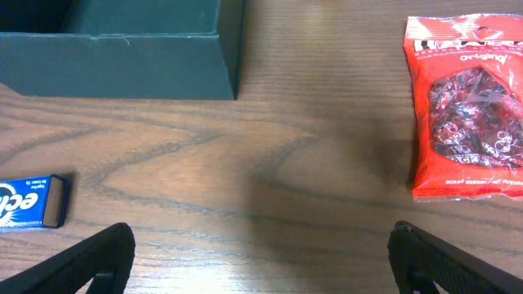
How far to go forward till I'm level with the blue Eclipse gum pack near column 33, row 196, in centimeters? Leave out the unit.
=> 8.3
How far to go forward till I'm level with the red snack bag near column 463, row 49, in centimeters? Leave out the unit.
=> 15.9
Which way should the end effector shift to line up with the red snack bag near column 463, row 49, left or right?
=> right
Which way, and how far, should the hand shift sideways to be centered on the blue Eclipse gum pack near column 33, row 196, in centimeters? Leave out the unit. Use signs: + is right.
=> -16.1
